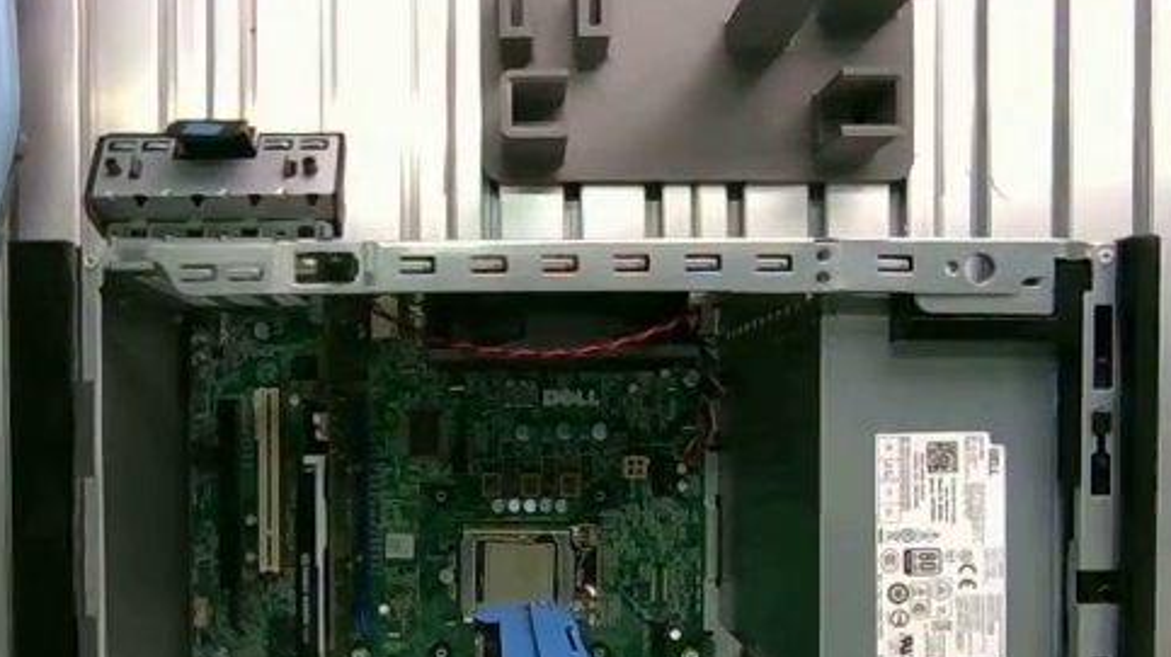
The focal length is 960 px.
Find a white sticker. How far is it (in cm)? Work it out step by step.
Pixel: (939, 478)
Edges: (876, 551), (1004, 551)
Apparent span = 1004 - 876 = 128 px
Actual span ≈ 4.2 cm
Distance = focal length * actual span / apparent span = 960 * 4.2 / 128 = 31.5 cm
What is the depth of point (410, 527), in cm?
45.3
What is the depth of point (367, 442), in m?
0.450
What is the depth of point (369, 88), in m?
0.465
